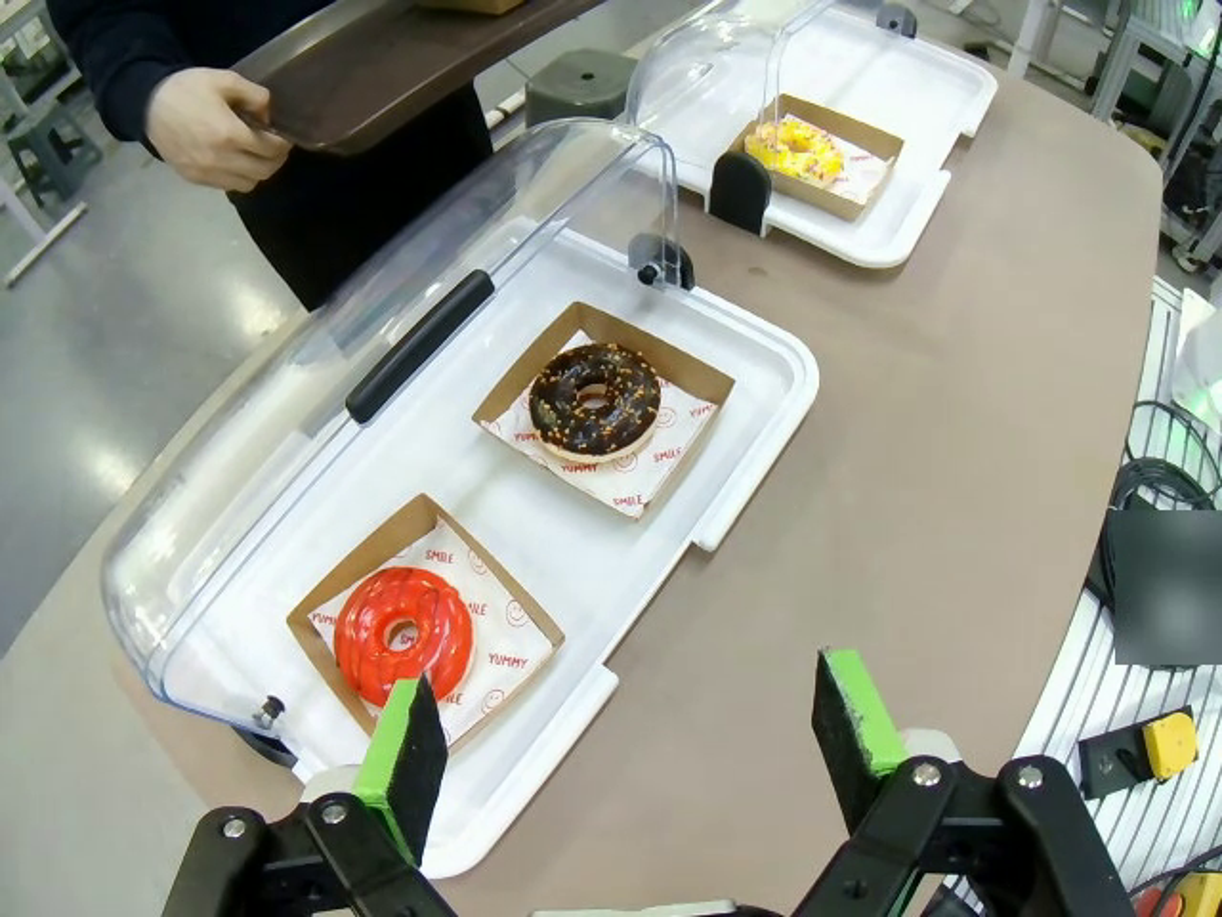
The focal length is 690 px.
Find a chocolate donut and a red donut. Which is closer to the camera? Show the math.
Chocolate donut: pixel (596, 400), depth: about 48.4 cm
Red donut: pixel (396, 597), depth: about 42.2 cm
Compare the depths: 42.2 < 48.4
Answer: red donut
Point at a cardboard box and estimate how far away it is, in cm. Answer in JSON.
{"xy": [875, 142], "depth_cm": 61.5}
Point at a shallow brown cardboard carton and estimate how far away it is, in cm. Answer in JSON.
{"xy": [676, 363], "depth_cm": 50.6}
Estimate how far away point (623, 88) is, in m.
1.53
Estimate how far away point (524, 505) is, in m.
0.48
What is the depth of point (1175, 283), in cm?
166.0
